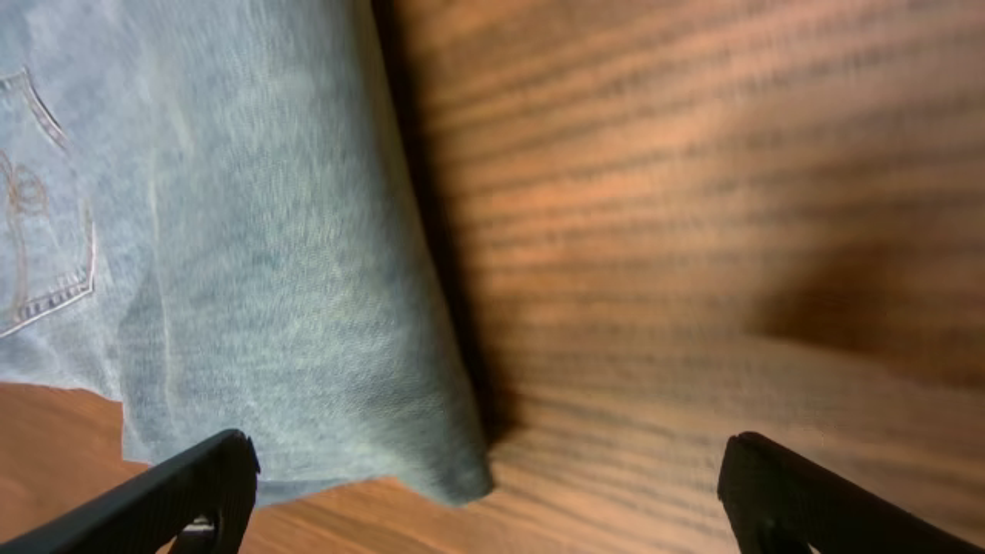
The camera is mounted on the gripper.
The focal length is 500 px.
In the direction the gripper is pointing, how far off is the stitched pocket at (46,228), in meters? Along the tool axis, the stitched pocket at (46,228) sits beyond the tool tip by 0.169m.
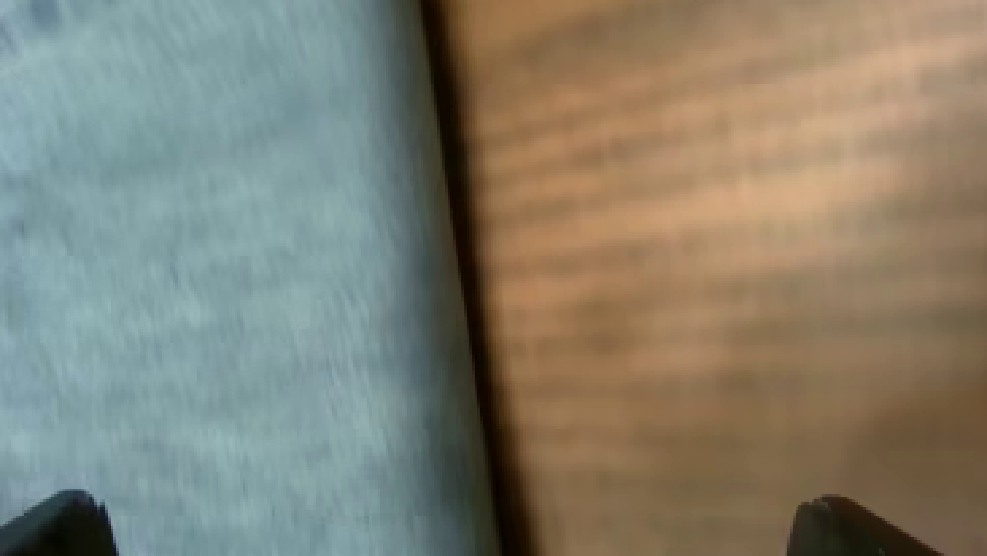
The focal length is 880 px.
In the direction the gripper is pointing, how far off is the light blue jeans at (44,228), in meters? Along the tool axis, the light blue jeans at (44,228) sits beyond the tool tip by 0.125m.
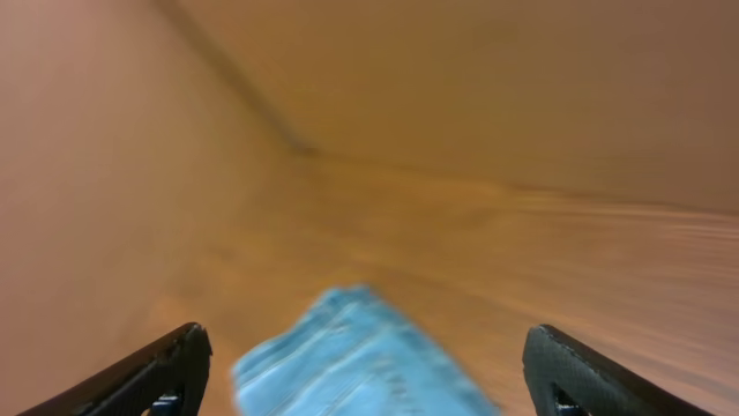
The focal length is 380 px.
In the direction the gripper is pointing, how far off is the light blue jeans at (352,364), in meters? Along the tool axis, the light blue jeans at (352,364) sits beyond the tool tip by 0.215m.
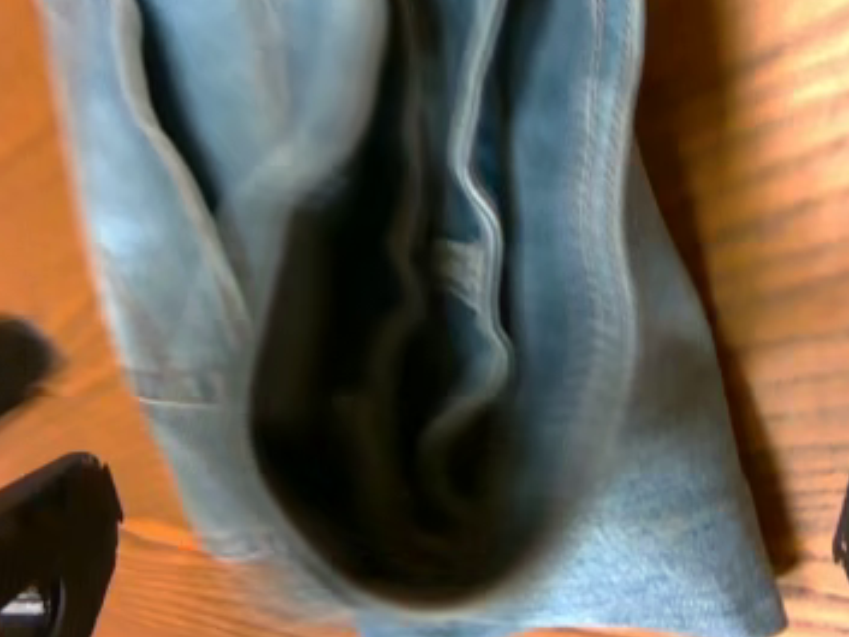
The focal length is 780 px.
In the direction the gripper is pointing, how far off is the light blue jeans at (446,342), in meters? Along the tool axis, the light blue jeans at (446,342) sits beyond the tool tip by 0.077m.
